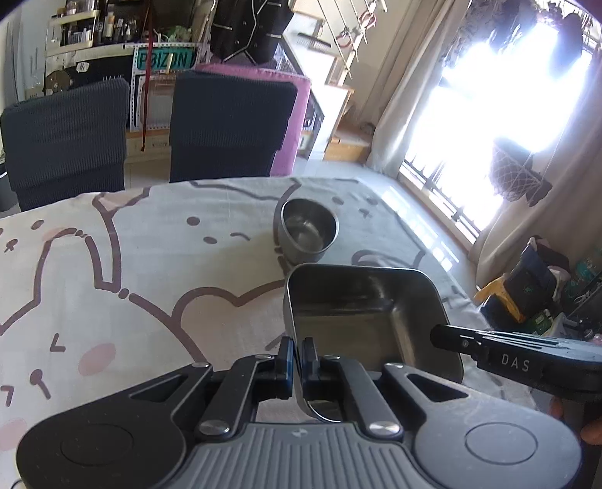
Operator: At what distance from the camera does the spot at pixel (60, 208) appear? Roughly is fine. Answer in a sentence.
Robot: The depth is 33 centimeters.
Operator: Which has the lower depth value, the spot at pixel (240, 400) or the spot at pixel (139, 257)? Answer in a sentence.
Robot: The nearer one is the spot at pixel (240, 400).
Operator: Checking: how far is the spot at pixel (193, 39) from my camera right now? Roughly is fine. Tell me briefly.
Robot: Around 137 centimeters.
